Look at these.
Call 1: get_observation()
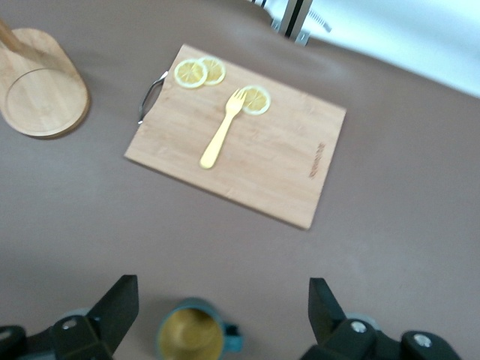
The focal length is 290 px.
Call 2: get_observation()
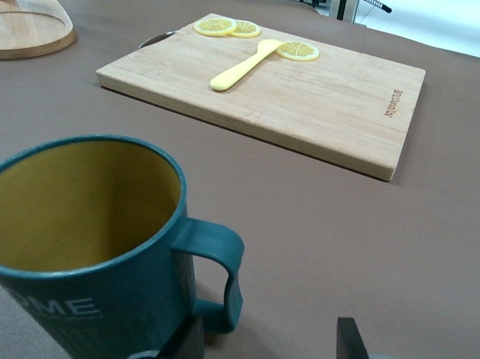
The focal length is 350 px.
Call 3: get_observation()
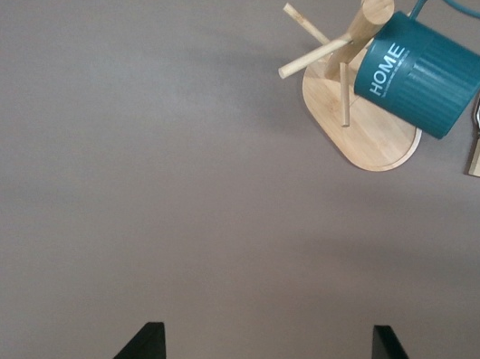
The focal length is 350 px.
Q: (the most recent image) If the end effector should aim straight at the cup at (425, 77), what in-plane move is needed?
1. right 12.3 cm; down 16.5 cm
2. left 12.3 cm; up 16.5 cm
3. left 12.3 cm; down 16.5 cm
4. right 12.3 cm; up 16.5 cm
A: 4
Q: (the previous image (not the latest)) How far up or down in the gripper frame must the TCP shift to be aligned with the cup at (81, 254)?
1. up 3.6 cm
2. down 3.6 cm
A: 1
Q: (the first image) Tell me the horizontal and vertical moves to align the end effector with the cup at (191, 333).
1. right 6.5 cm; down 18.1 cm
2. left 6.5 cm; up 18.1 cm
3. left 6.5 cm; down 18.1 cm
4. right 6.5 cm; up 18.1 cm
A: 3
